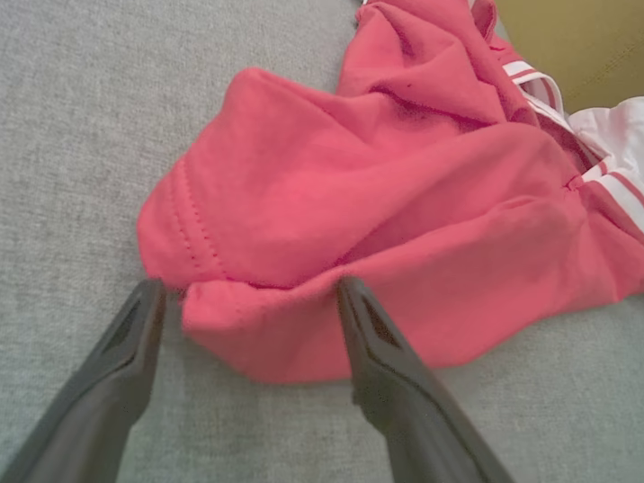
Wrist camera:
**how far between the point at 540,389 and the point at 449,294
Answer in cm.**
approx. 9.1 cm

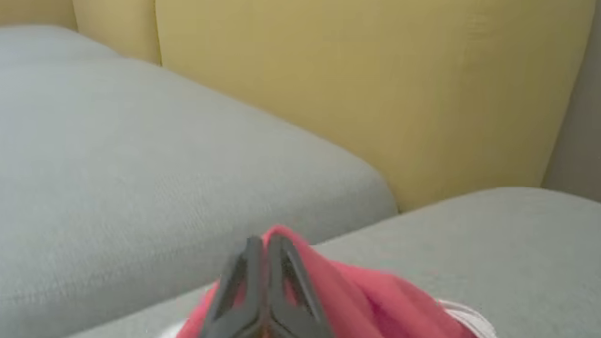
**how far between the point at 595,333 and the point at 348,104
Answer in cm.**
approx. 51.9 cm

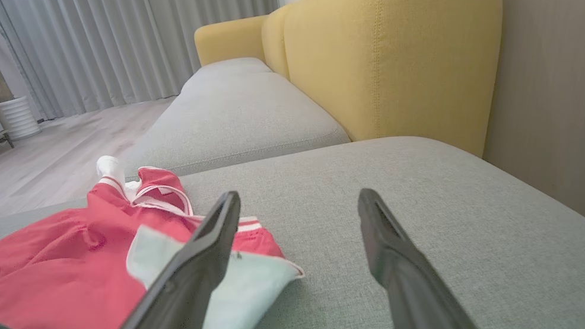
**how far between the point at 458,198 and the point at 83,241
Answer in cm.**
approx. 39.2 cm

